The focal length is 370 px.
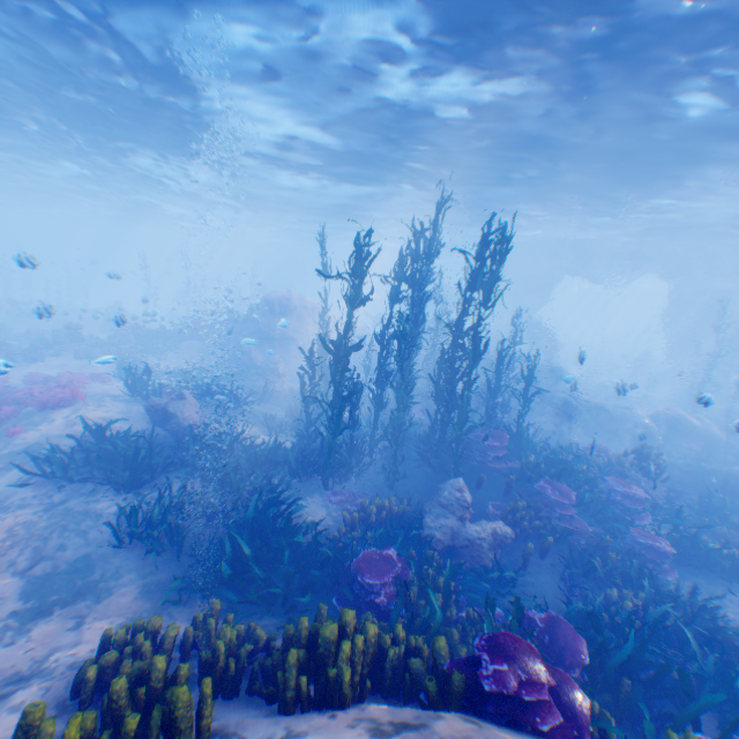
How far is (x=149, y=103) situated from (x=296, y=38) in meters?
8.99

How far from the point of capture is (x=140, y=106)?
1600cm

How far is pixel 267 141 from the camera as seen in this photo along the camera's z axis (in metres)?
18.3

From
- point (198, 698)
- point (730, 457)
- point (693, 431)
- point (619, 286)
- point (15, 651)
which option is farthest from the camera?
point (619, 286)

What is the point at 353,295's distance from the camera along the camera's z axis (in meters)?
9.34

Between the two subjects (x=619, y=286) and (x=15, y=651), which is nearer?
(x=15, y=651)

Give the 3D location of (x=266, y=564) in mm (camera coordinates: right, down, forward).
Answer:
(-2186, 4116, 7816)

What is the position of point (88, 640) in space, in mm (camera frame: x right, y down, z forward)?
(-4155, 4002, 5461)

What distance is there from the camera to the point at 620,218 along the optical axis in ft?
81.5

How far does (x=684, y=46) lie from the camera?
30.2ft

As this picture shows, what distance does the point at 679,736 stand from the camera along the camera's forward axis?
12.5 ft

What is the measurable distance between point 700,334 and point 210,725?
3869 centimetres

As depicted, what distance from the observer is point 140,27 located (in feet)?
35.3

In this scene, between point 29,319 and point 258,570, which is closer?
point 258,570

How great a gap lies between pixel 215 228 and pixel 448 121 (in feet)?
151

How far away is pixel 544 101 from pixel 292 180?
16.9m

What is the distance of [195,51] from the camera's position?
11.6m

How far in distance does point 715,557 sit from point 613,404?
10.6 meters

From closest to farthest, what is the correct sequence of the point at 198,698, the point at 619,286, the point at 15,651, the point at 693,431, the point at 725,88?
the point at 198,698 → the point at 15,651 → the point at 725,88 → the point at 693,431 → the point at 619,286

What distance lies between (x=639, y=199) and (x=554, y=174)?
6.16 metres

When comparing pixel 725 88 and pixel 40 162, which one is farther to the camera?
pixel 40 162

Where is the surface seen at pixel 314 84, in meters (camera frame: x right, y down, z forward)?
(-1.89, -9.83, 12.77)

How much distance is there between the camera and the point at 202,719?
3363 mm
